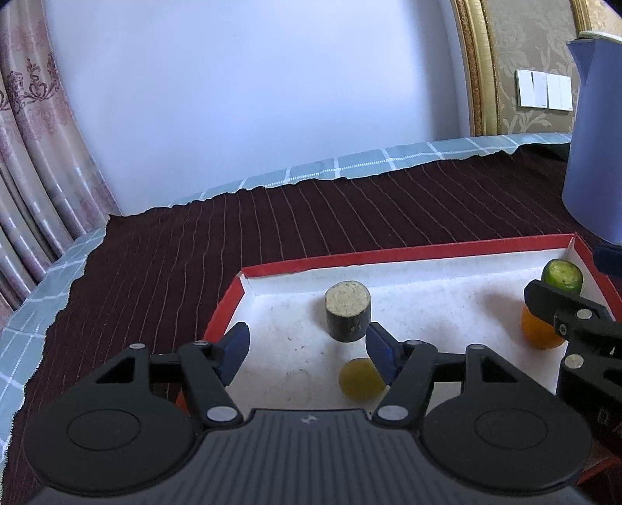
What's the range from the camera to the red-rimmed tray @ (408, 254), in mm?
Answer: about 220 mm
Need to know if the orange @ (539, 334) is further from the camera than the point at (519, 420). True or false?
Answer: true
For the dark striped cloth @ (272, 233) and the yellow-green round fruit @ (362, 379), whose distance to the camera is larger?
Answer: the dark striped cloth
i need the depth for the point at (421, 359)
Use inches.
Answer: about 3.4 in
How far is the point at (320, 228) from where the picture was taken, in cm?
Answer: about 33.5 cm
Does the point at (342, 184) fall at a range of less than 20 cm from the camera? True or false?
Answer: false
